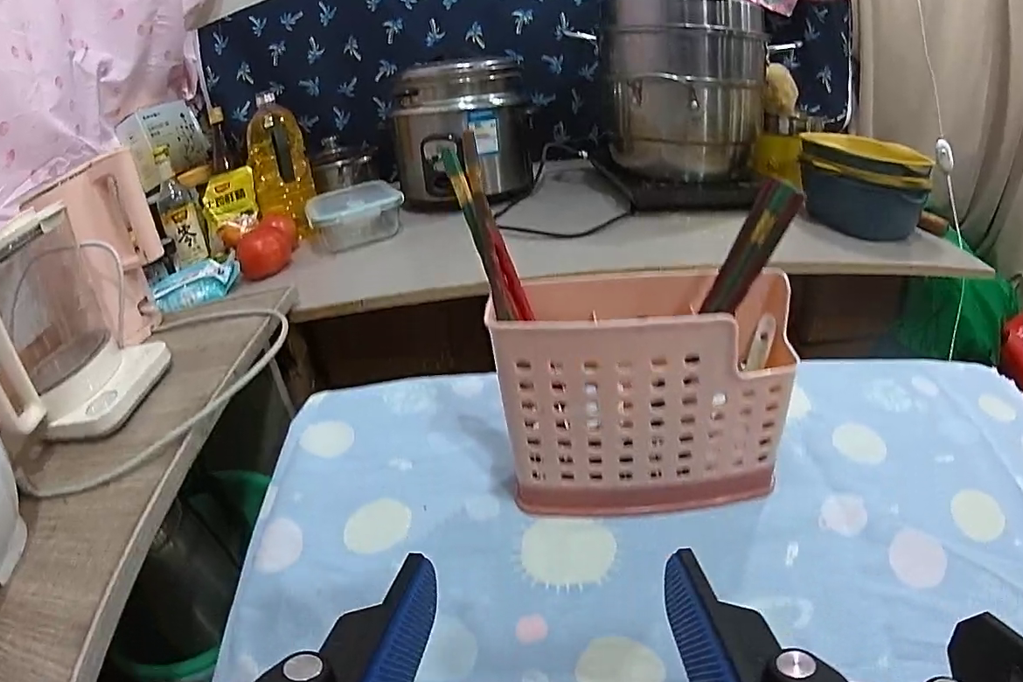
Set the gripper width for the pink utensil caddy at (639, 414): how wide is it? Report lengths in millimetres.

About 184 millimetres.

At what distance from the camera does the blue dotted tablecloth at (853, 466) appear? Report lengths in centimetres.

About 37.6 centimetres.

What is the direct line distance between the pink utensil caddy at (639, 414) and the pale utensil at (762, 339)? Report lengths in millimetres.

About 111 millimetres.

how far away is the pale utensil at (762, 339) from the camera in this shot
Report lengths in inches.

About 13.8 inches.

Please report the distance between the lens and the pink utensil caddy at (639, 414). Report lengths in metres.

About 0.318 metres.

